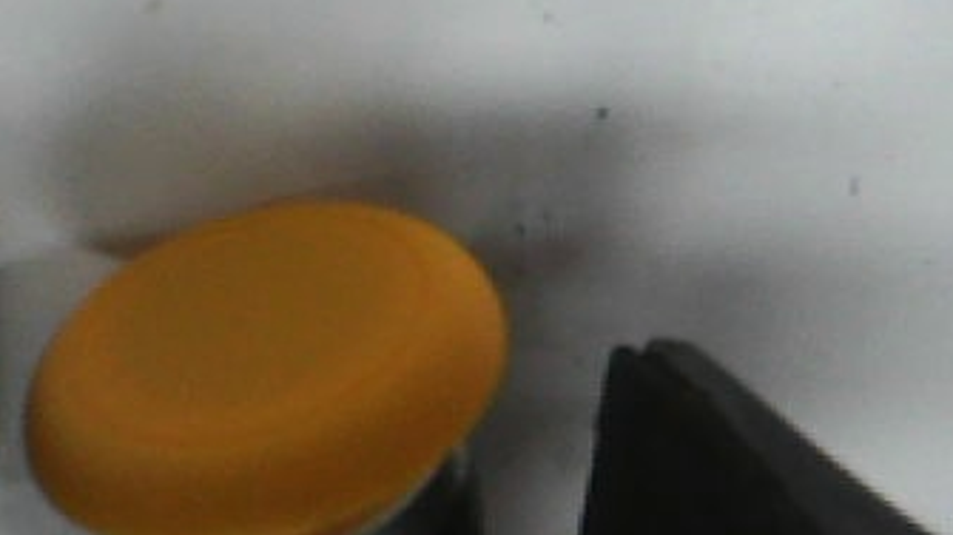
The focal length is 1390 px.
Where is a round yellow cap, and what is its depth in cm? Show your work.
Position in the image: (263, 385)
Edge pixels: (50, 491), (485, 273)
Span in pixels = √((485 − 50)² + (491 − 273)²) = 487 px
Real span ≈ 3.7 cm
Distance = focal length × real span ÷ span in pixels = 1390 × 3.7 ÷ 487 = 10.6 cm
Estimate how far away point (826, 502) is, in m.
0.092
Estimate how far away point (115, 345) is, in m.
0.107
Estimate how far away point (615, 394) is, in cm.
12.1
